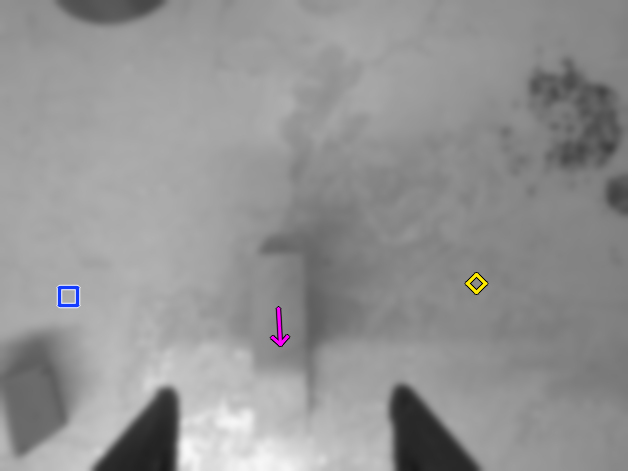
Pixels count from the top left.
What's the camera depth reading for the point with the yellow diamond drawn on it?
17 centimetres or so.
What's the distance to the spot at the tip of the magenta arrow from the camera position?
Estimated at 15 centimetres.
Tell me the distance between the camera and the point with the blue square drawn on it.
About 16 centimetres.
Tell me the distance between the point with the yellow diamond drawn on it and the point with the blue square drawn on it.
Approximately 20 centimetres.
